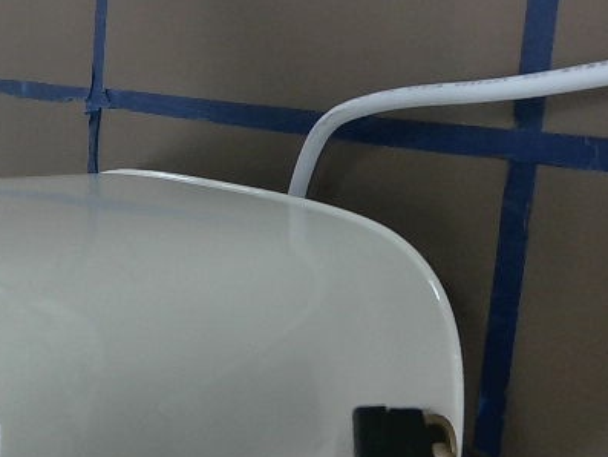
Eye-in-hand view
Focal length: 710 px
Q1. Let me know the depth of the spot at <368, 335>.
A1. Roughly 7.8 inches.

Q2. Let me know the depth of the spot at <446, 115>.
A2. Roughly 9.3 inches.

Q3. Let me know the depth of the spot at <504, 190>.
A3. Roughly 8.9 inches.

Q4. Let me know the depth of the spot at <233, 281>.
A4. Roughly 7.3 inches.

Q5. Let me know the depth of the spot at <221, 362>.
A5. Roughly 6.5 inches.

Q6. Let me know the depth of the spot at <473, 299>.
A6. Roughly 9.3 inches.

